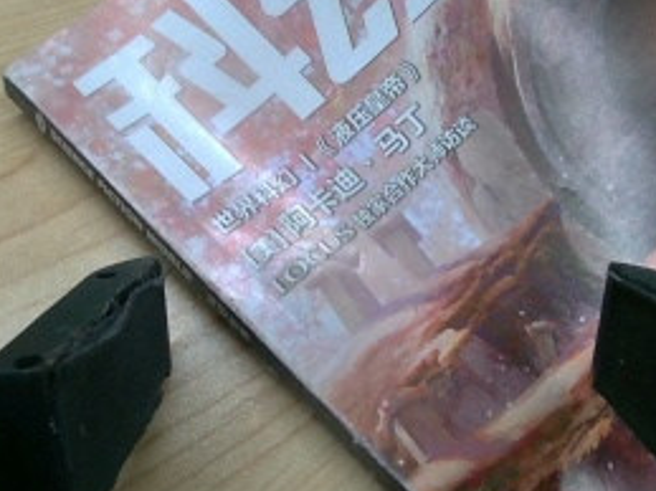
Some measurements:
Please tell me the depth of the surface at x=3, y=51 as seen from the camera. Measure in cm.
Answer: ~13.7 cm
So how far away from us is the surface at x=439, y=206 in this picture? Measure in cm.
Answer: ~10.7 cm
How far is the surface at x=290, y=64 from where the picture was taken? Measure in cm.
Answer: ~12.8 cm
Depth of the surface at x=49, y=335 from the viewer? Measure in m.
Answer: ~0.066 m
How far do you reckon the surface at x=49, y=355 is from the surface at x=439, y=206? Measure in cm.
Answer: ~7.3 cm
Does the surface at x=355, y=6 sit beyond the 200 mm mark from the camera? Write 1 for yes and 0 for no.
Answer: 0
